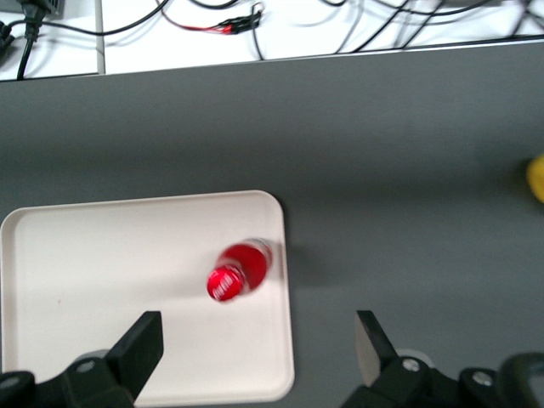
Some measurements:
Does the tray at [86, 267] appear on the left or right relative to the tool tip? Compared with the jaws, the tray at [86, 267] is off to the left.
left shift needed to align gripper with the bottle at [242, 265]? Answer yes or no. Yes
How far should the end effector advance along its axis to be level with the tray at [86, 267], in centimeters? The axial distance from the jaws to the tray at [86, 267] is 27.2 centimeters.
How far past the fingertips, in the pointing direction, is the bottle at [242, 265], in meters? Along the tool axis, the bottle at [242, 265] sits beyond the tool tip by 0.123 meters.
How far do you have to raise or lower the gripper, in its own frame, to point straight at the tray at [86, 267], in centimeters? The up/down offset of the tray at [86, 267] from the tool axis, in the gripper frame, is 6.6 centimeters down.
